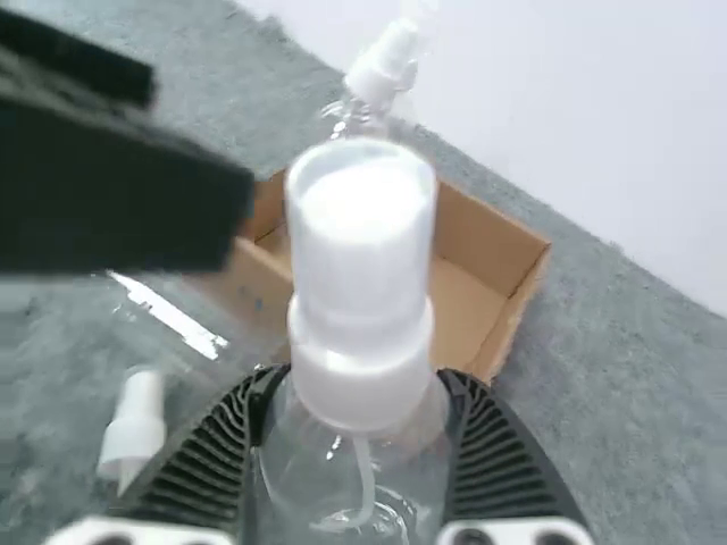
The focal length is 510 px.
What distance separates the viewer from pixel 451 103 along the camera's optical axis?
1.713 feet

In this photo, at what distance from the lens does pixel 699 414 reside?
1.144 ft

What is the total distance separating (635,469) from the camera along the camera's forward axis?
0.297 metres

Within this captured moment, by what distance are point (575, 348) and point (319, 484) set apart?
11.89 inches

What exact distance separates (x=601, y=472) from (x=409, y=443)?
0.783 feet

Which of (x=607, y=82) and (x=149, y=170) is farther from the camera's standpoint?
(x=607, y=82)

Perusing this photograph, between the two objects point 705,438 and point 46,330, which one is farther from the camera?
point 705,438

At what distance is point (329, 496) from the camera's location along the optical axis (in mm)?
95

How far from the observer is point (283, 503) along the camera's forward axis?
0.319ft

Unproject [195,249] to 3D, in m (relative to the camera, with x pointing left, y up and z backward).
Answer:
(0.039, 0.005, -0.111)

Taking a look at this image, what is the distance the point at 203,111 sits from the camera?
0.453 metres

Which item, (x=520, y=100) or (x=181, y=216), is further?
(x=520, y=100)

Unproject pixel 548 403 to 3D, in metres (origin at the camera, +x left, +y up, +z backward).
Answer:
(-0.105, -0.079, -0.312)

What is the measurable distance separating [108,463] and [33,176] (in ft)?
0.500

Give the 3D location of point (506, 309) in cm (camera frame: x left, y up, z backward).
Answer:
(-8.9, -2.5, -34.6)

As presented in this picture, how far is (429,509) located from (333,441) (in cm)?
2.3

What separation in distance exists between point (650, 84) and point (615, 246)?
140 millimetres

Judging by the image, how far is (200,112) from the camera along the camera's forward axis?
1.472 ft

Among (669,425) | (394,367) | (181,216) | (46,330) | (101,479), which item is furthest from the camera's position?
(669,425)

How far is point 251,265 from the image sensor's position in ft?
0.825

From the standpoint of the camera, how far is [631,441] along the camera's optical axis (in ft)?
1.023

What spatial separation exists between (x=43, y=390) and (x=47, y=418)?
1.4 centimetres

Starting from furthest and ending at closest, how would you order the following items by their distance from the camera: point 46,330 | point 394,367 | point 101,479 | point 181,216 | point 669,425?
point 669,425 > point 46,330 > point 101,479 > point 181,216 > point 394,367
